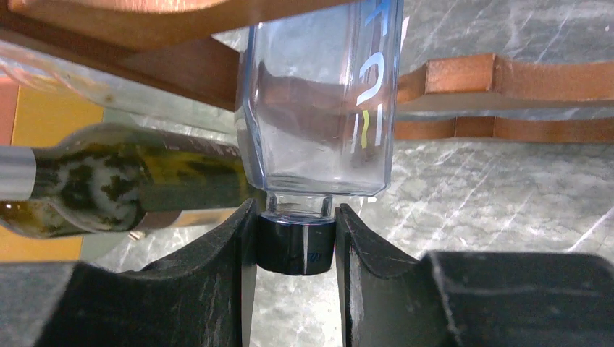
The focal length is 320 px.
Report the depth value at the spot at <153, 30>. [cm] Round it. 9
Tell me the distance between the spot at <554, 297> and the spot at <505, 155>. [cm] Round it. 25
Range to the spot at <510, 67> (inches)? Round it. 5
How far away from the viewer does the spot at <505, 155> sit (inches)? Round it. 10
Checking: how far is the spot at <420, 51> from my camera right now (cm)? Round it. 29
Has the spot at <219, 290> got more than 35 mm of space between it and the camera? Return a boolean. true
